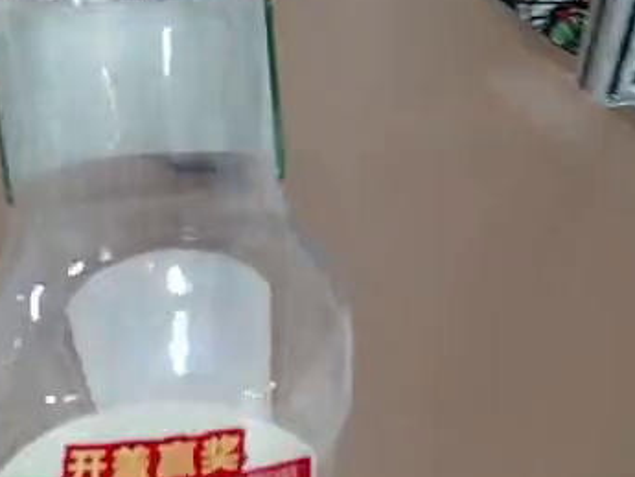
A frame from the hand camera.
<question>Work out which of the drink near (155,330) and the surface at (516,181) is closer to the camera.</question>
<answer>That would be the drink near (155,330).</answer>
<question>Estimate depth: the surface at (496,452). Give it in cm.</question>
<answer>The camera is 38.9 cm from the surface at (496,452).</answer>
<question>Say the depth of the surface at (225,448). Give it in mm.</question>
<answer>About 87 mm from the camera.</answer>
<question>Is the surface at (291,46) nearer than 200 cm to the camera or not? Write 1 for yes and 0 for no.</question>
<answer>1</answer>
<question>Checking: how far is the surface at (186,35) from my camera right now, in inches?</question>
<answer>The camera is 3.4 in from the surface at (186,35).</answer>
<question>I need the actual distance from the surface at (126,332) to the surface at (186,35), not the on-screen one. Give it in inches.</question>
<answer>Just about 1.5 in.</answer>
